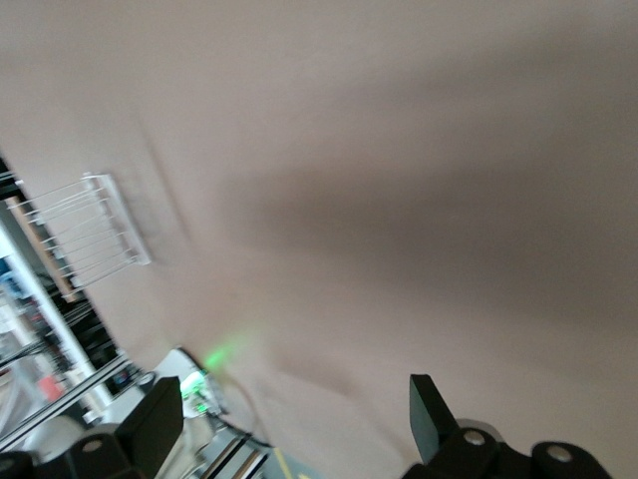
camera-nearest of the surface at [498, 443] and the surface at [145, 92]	The surface at [498, 443]
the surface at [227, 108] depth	21 in
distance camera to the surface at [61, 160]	41 in
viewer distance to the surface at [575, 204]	12 in
